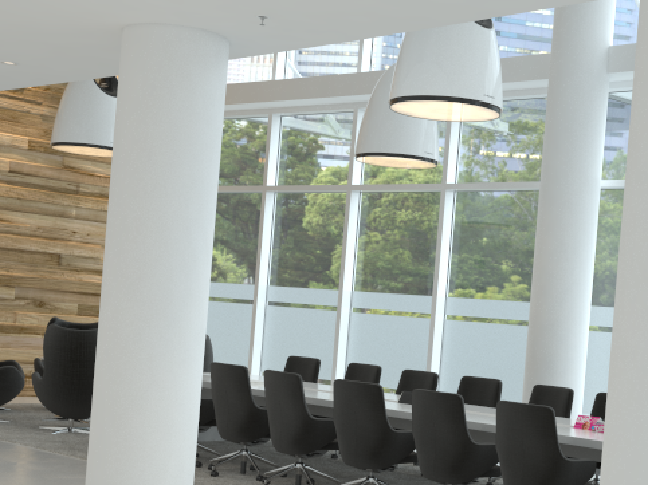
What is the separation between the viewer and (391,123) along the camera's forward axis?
474 inches

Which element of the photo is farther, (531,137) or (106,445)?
(531,137)

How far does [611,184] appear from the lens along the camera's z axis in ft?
42.7

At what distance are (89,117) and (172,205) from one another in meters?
6.58

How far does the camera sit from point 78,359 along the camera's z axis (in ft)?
39.9

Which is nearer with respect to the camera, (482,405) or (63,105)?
(482,405)

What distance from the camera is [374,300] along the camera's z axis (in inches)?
612

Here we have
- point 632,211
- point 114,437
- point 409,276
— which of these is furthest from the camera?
point 409,276

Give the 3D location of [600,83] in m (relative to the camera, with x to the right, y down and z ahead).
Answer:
(2.95, -1.69, 12.69)

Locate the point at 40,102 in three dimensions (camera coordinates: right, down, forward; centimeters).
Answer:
(-384, -189, 1661)

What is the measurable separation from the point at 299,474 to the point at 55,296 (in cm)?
808

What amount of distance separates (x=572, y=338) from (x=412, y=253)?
3.21 meters

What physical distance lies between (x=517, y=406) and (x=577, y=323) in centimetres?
490

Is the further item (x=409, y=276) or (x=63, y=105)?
(x=409, y=276)

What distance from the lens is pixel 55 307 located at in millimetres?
16771

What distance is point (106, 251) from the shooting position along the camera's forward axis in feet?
24.1

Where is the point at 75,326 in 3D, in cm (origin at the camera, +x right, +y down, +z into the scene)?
(-313, 107, 1521)

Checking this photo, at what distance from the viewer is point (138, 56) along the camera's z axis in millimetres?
7296

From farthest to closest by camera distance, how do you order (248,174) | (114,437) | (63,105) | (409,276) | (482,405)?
(248,174) > (409,276) > (63,105) > (482,405) > (114,437)

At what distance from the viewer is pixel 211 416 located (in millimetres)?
10637

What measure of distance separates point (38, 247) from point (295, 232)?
11.5 feet

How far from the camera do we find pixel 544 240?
12.7m

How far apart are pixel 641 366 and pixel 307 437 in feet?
17.3
